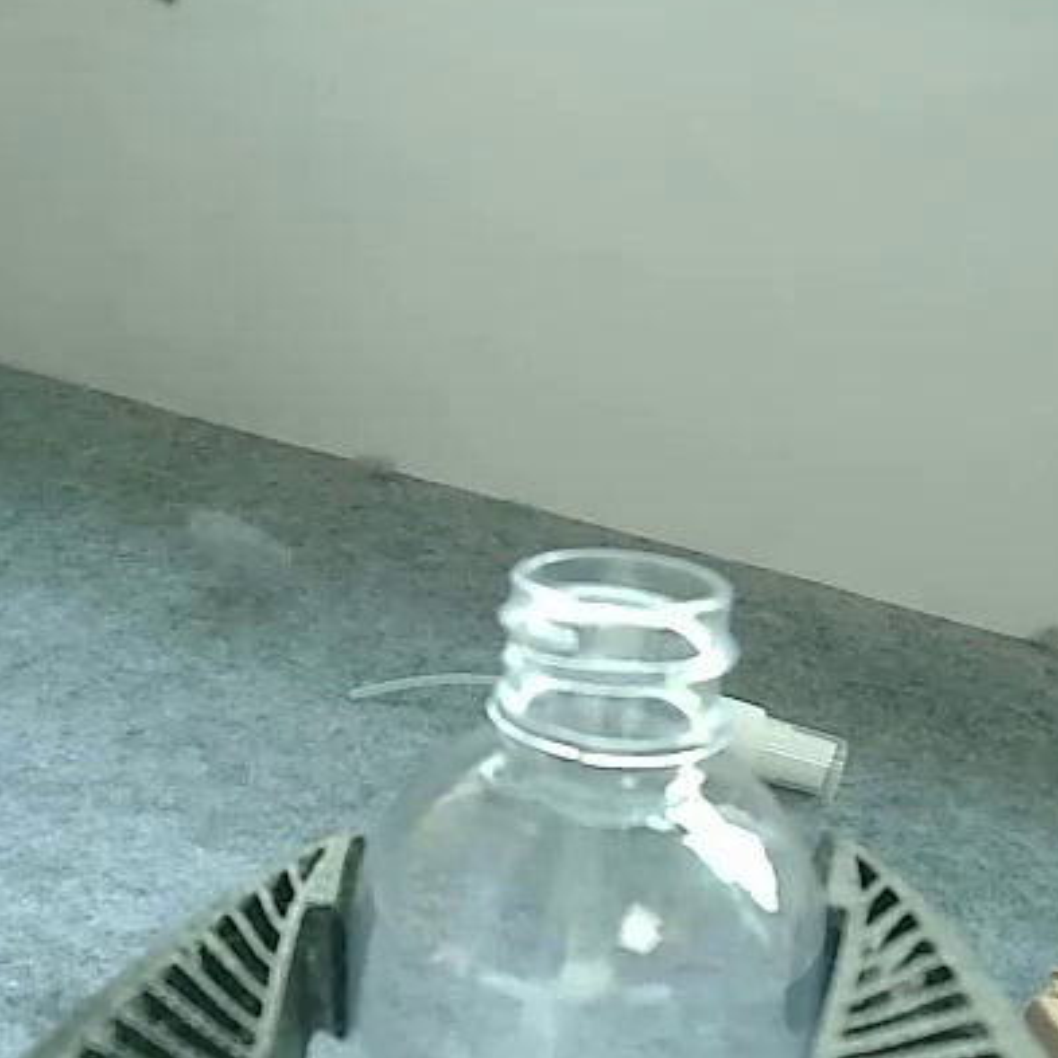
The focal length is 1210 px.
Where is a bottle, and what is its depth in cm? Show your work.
Location: (590, 922)
Opposite edges: (354, 911), (825, 921)
Apparent span = sqrt((825 - 354)**2 + (921 - 911)**2) = 471 px
Physical span ~ 4.5 cm
Distance from the camera = focal length * physical span / apparent span = 1210 * 4.5 / 471 = 11.6 cm
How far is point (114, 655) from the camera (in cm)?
37.9
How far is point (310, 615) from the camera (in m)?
0.411
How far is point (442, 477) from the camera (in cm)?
51.2
